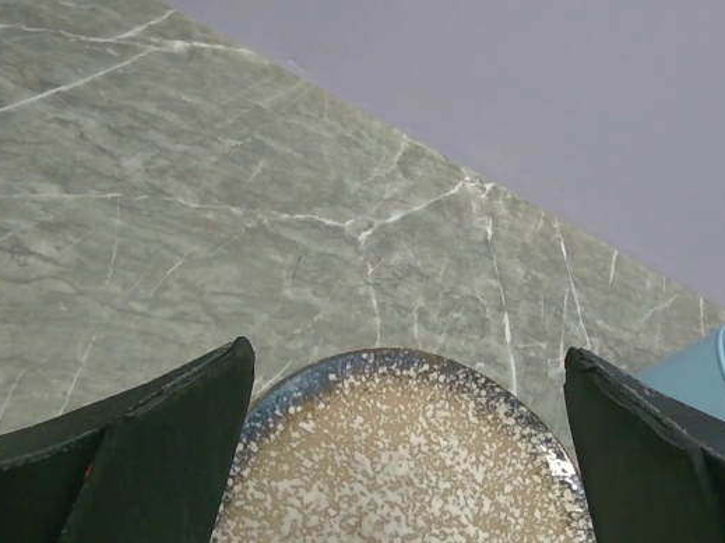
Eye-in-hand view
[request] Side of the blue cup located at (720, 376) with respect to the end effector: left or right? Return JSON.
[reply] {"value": "right"}
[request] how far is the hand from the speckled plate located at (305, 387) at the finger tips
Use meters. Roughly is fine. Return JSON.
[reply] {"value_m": 0.19}
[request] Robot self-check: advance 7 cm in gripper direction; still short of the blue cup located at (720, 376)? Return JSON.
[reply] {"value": true}
